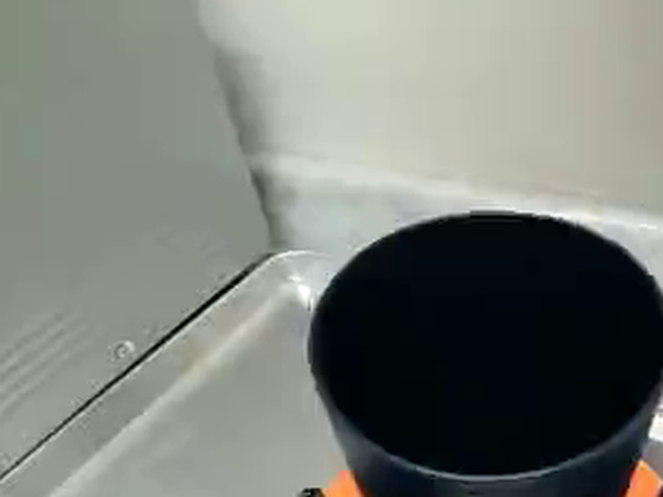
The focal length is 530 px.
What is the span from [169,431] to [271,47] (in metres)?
0.330

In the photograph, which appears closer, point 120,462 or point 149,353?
point 120,462

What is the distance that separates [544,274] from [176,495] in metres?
0.313

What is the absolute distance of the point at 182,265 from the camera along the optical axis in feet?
1.567

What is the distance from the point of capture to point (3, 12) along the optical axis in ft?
1.187

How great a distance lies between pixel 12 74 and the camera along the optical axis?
1.206 feet

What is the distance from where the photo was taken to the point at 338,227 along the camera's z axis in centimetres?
55.0

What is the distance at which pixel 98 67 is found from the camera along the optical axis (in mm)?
409

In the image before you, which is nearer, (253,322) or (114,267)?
(114,267)

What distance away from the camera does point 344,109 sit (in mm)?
520

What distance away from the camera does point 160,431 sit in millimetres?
415

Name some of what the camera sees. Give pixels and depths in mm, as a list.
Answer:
- tray (171, 447): 401 mm

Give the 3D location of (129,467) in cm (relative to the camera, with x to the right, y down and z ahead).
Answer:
(-13.6, 15.1, 39.3)

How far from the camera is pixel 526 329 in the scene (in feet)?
0.510

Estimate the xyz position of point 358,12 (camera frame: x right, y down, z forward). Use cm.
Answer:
(2.7, -17.9, 47.1)

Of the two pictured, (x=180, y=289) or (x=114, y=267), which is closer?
(x=114, y=267)

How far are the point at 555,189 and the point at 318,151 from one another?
0.231 metres

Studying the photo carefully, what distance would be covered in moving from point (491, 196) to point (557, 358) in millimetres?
328
